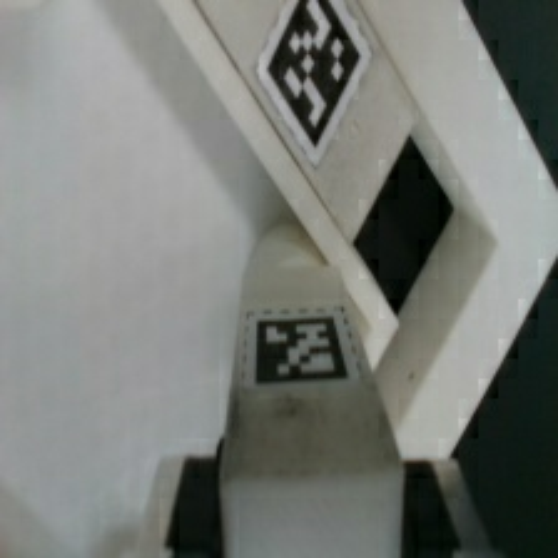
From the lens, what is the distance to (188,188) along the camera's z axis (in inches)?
5.75

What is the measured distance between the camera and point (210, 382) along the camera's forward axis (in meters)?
0.160

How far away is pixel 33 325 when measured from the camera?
149mm

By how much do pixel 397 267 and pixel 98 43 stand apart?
0.121 m

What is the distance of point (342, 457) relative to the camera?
6.5cm

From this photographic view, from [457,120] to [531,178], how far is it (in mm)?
29

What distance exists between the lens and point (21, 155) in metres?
0.139

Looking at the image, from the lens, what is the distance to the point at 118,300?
15.1 cm

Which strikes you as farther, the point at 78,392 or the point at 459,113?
the point at 78,392

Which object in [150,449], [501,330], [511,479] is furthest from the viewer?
[511,479]

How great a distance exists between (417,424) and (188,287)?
0.090 meters

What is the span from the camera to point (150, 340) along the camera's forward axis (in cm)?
15.5

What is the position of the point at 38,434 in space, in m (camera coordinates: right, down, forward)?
(-0.097, 0.036, 0.157)

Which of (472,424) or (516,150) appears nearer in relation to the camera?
(516,150)

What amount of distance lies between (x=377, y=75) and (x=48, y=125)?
4.41 inches

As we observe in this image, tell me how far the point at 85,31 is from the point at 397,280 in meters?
0.127

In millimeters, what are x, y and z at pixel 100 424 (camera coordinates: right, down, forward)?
(-73, 34, 158)

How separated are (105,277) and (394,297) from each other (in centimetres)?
11.4

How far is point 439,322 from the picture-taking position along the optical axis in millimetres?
143

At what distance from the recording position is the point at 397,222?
0.158m

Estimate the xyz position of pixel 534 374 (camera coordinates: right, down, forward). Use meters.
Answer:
(0.113, 0.025, 0.177)

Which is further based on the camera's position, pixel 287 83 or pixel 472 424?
pixel 472 424

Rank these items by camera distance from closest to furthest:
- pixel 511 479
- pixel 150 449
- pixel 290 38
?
pixel 290 38 < pixel 150 449 < pixel 511 479
